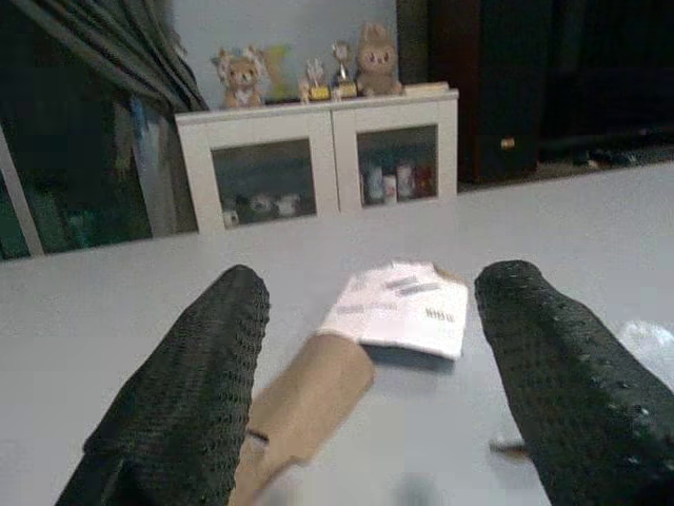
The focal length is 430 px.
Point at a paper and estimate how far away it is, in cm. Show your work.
Position in the image: (405, 306)
Endpoints: (340, 293), (465, 316)
Apparent size = √((465 - 340)² + (316 - 293)²) = 127 px
True size ≈ 10.6 cm
Distance = focal length · true size / apparent size = 430 · 10.6 / 127 = 35.9 cm
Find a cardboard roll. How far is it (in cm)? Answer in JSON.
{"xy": [311, 396], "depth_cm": 25.8}
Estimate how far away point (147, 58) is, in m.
1.18
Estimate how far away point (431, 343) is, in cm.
28.3
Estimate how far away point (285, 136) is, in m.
1.03
